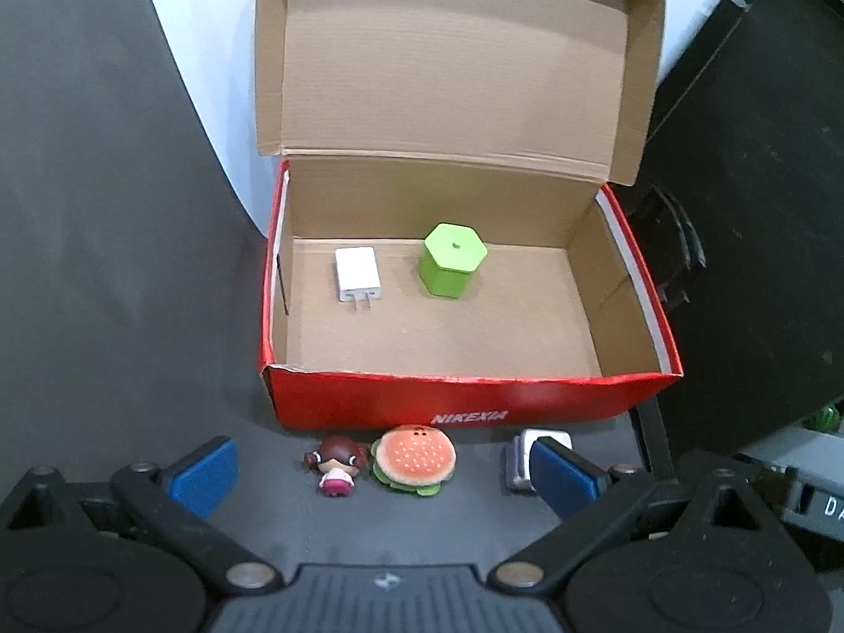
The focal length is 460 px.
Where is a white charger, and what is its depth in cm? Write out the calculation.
Pixel: (360, 275)
Opposite edges: (337, 276), (378, 272)
Size in the image = sqrt((378 - 337)^2 + (276 - 272)^2) = 41 px
True size ≈ 3.7 cm
Depth = focal length * true size / size in the image = 460 * 3.7 / 41 = 41.5 cm
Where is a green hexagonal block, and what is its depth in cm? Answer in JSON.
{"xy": [453, 249], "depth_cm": 40.0}
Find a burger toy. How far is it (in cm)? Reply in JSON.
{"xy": [412, 458], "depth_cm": 33.6}
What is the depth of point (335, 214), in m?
0.42
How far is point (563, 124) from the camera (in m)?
0.34
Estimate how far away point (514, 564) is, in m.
0.07
